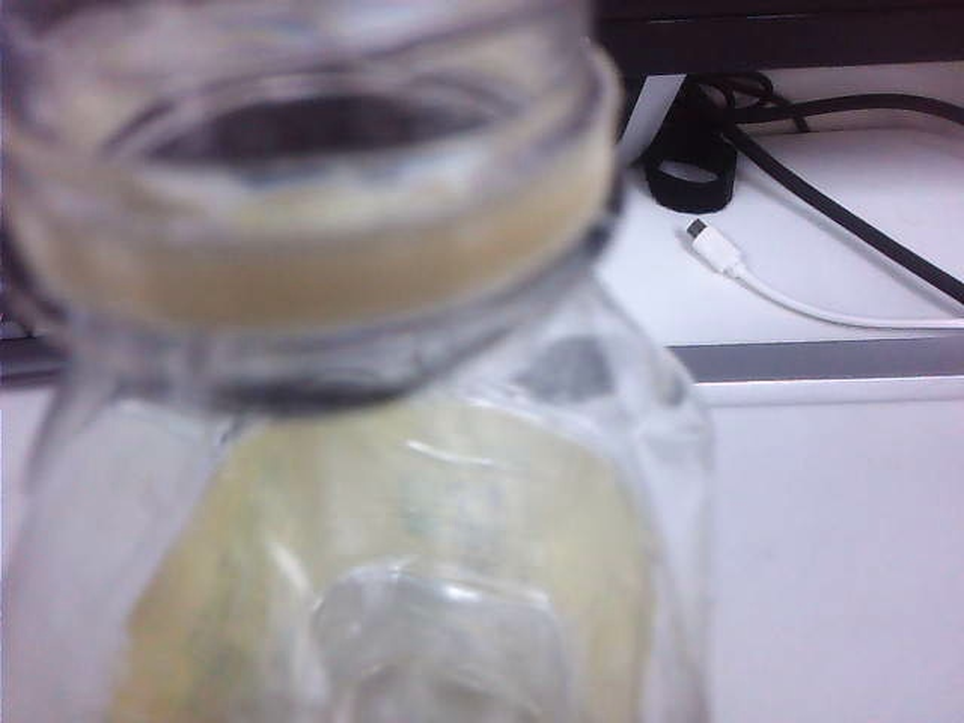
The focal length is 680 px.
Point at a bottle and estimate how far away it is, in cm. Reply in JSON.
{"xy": [366, 467], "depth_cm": 20.7}
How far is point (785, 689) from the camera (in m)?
0.157
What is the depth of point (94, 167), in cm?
26.7
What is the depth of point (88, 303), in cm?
24.6
